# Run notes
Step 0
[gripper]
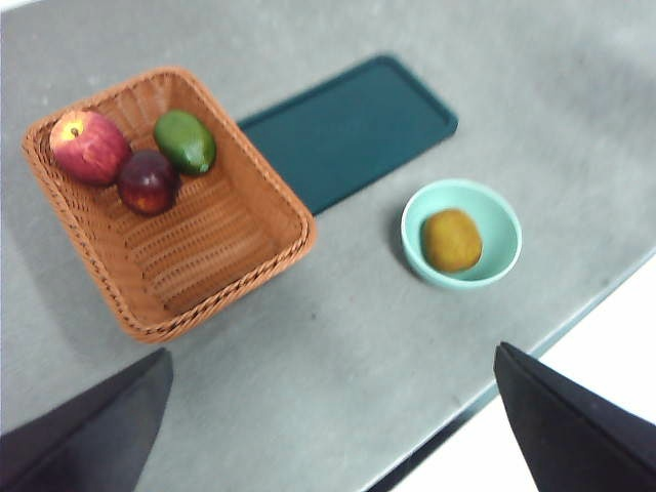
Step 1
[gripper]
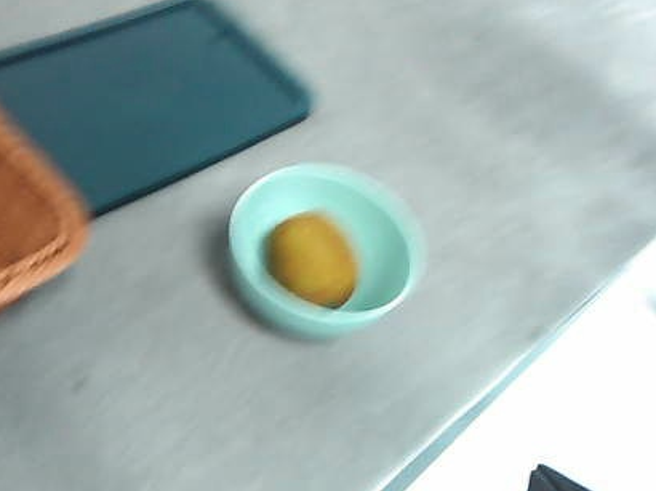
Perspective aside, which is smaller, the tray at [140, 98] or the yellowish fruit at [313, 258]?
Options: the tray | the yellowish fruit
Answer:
the yellowish fruit
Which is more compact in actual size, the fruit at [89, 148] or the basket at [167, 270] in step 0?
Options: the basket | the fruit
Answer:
the fruit
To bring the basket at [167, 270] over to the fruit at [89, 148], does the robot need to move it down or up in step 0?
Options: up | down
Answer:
up
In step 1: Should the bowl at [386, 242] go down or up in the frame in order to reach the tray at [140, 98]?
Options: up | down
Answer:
up
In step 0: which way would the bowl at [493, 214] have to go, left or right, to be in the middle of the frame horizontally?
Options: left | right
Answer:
left
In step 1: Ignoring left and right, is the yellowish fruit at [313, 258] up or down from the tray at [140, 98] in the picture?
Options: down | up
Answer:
down
